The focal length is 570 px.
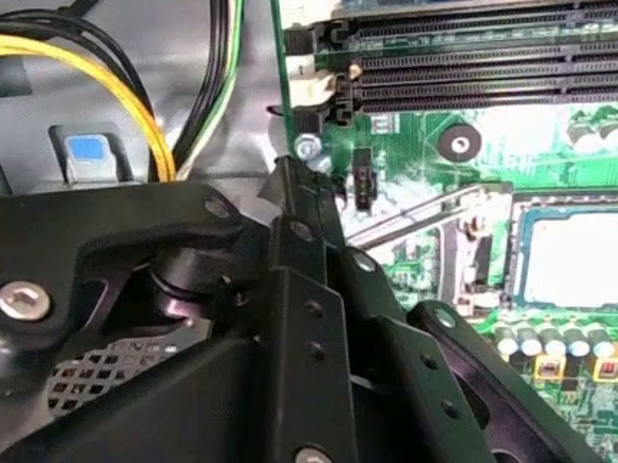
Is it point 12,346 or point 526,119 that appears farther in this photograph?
point 526,119

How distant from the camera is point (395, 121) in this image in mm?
164

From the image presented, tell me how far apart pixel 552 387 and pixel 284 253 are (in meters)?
0.148

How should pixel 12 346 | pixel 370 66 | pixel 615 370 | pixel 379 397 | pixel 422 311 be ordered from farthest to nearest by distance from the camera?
pixel 615 370 > pixel 370 66 > pixel 422 311 > pixel 379 397 > pixel 12 346

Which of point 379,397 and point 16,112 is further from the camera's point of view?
point 16,112

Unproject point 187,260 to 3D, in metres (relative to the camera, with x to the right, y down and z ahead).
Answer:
(-0.023, 0.005, 0.107)

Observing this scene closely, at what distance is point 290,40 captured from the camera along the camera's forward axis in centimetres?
13.5

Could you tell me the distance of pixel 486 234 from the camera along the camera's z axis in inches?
6.96

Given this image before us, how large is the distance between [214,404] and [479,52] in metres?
0.113

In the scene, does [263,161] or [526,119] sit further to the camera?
[263,161]

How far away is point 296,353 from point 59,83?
0.140 meters

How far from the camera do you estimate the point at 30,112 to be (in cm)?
18.2

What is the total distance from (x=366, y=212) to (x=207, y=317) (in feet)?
0.273

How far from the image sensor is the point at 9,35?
0.102 meters

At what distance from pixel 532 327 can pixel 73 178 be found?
0.166 metres

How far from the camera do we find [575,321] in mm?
196

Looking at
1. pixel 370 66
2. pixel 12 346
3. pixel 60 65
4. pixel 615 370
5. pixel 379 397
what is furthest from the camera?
pixel 615 370

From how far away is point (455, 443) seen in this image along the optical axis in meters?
0.079

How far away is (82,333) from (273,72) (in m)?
0.103

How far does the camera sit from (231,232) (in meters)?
0.110

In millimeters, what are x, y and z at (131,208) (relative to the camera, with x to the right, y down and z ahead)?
(-31, -4, 97)

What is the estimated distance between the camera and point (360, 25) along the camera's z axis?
5.57 inches

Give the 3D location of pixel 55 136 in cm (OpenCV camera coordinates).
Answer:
(-8.7, -3.2, 18.6)
